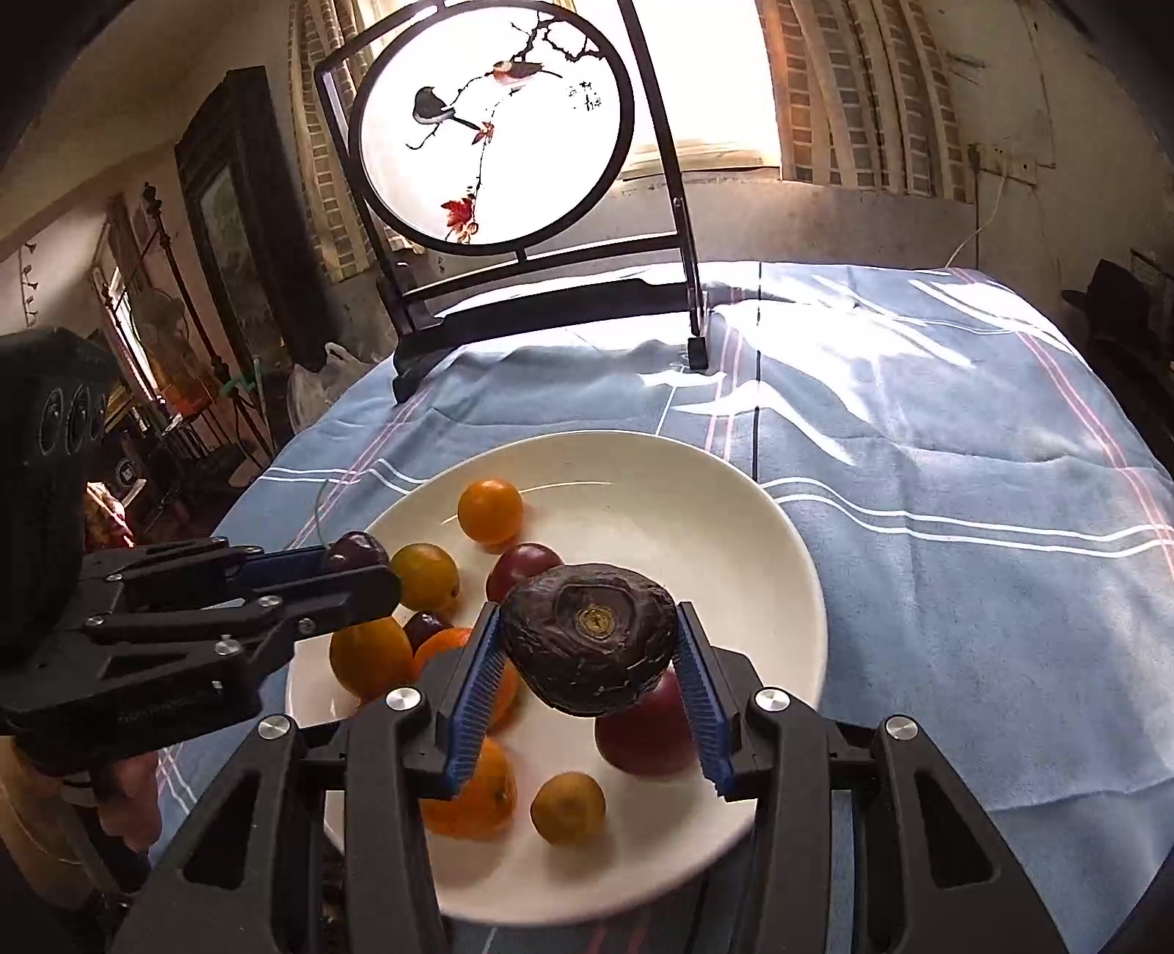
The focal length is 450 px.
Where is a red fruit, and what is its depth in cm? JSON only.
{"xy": [523, 561], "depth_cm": 19.6}
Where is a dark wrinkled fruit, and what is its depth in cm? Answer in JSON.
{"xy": [588, 634], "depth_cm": 10.4}
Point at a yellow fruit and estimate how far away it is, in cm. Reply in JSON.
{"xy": [569, 809], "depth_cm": 12.3}
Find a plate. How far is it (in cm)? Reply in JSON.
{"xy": [658, 508], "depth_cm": 23.9}
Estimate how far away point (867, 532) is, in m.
0.207
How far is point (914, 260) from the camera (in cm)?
74.8
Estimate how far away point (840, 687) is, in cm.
15.0
